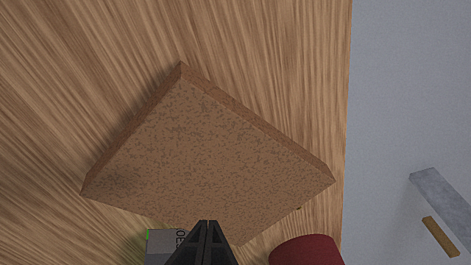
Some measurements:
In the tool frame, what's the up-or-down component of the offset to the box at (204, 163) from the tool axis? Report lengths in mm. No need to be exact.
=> 7 mm up
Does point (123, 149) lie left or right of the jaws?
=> left
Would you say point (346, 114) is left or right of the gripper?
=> right
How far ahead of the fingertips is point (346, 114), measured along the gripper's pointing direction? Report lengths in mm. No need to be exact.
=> approx. 105 mm
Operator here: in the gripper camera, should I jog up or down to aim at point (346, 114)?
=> up
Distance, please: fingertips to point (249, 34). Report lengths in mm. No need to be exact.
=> approx. 120 mm
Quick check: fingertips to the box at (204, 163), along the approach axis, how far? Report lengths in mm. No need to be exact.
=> approx. 71 mm
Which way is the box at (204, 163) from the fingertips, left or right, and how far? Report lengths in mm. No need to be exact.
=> 8 mm left
